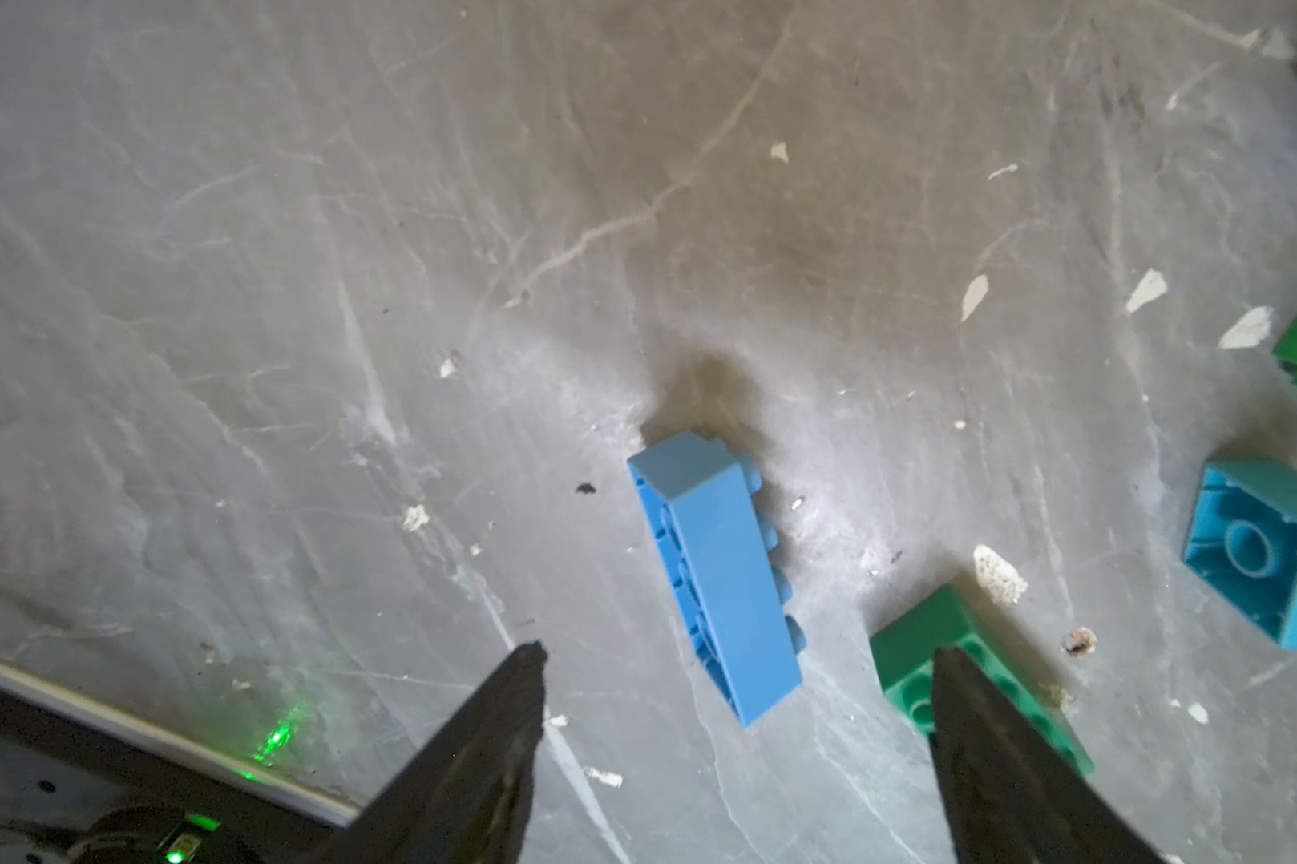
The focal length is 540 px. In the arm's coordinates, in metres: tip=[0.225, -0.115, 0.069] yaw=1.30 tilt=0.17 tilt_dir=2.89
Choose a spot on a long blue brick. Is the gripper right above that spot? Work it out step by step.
Long blue brick: at (718, 572)
Where the gripper would land: (728, 559)
Error right in the image ~ -0.002 m
Error up in the image ~ -0.004 m
Image right, in the arm's axes = (cos(yaw), sin(yaw)) = (cos(1.30), sin(1.30)) = (0.267, 0.964)
Image up, in the arm's axes = (-sin(yaw), cos(yaw)) = (-0.964, 0.267)
Move = error right * image right + error up * image up = -0.002 * (0.267, 0.964) + (-0.004) * (-0.964, 0.267) = (0.003, -0.003) m
Goal = tip + move = (0.225, -0.115) + (0.003, -0.003) = (0.228, -0.118) m
Length of the move = sqrt(0.003**2 + (-0.003)**2) = 0.004 m
Lined up (within 0.02 m)? 0.004 < 0.02, so yes
